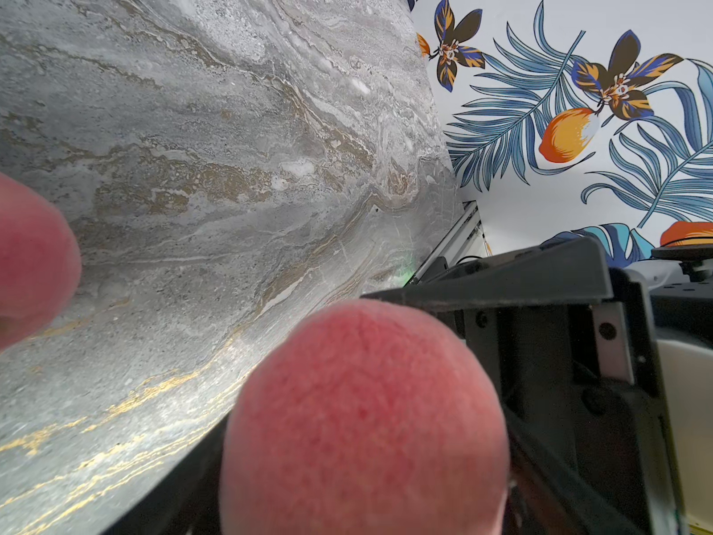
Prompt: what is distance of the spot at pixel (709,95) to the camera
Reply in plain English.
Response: The camera is 14.1 inches from the spot at pixel (709,95).

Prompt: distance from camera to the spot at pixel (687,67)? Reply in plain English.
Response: Roughly 14.2 inches from the viewpoint.

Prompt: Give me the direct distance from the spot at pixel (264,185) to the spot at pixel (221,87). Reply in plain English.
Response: Best guess: 3.0 inches.

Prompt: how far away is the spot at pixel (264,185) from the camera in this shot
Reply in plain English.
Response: Looks like 10.3 inches.

